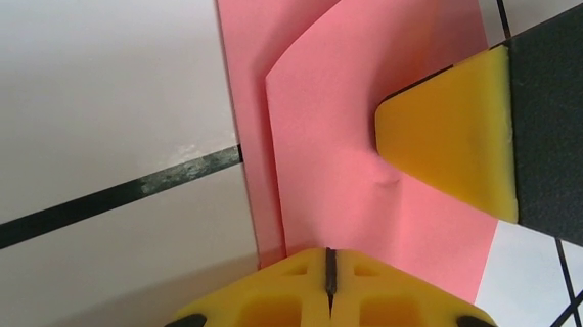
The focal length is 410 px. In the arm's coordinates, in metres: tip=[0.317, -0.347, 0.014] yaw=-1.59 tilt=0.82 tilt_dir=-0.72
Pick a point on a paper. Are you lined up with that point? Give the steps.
Paper: pixel (339, 29)
Spot straight below the gripper: (319, 266)
Gap right in the picture ≈ 0.005 m
Gap up in the picture ≈ 0.060 m
Picture right, in the arm's axes = (cos(yaw), sin(yaw)) = (cos(-1.59), sin(-1.59)) = (-0.019, -1.000)
Picture up, in the arm's axes = (-sin(yaw), cos(yaw)) = (1.000, -0.019)
Move = gap right × picture right + gap up × picture up = 0.005 × (-0.019, -1.000) + 0.060 × (1.000, -0.019) = (0.060, -0.006) m
New position = tip + move = (0.317, -0.347) + (0.060, -0.006) = (0.377, -0.353) m
Distance to move = √(0.060² + (-0.006)²) = 0.060 m
Lined up (within 0.02 m)? 0.060 ≥ 0.02, so no
